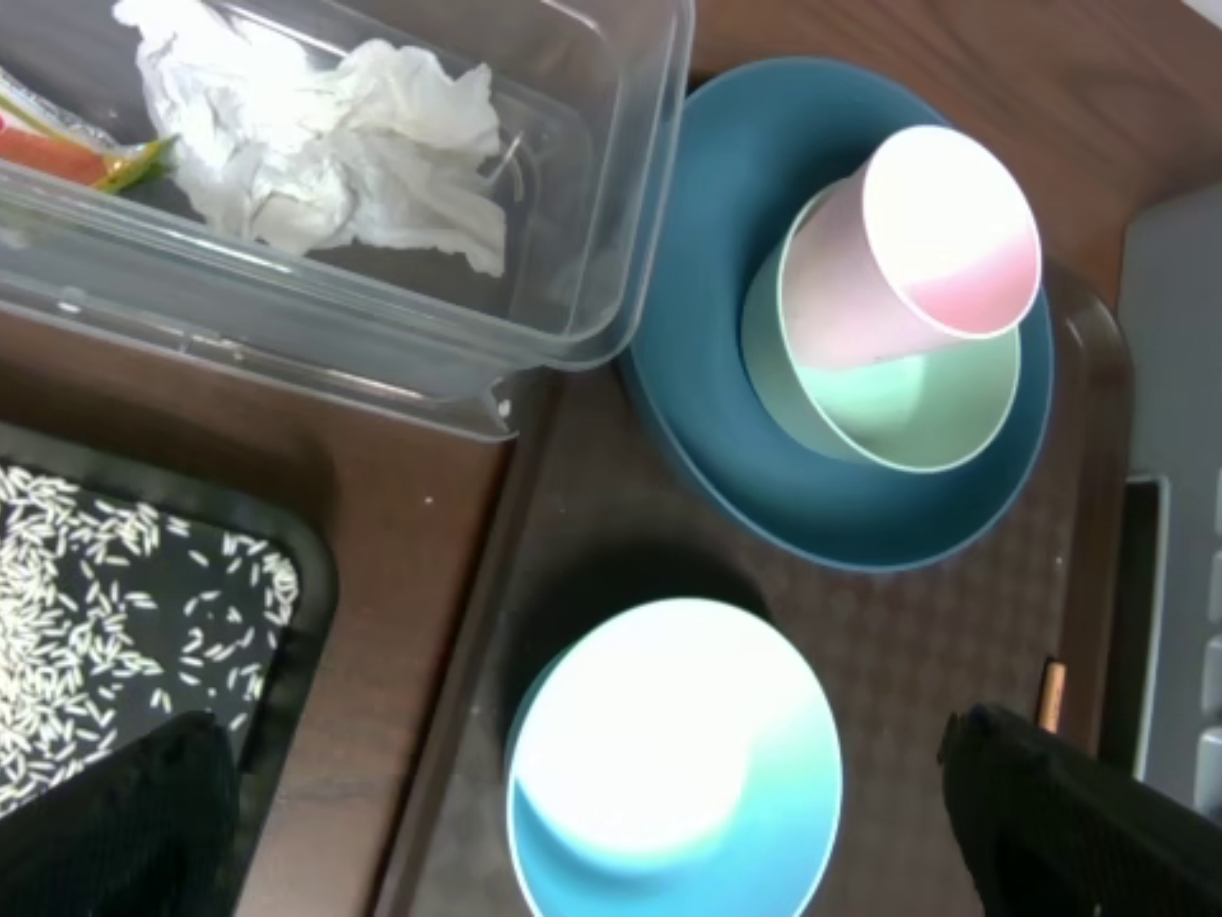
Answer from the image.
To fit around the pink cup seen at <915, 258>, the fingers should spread 9.2 centimeters.
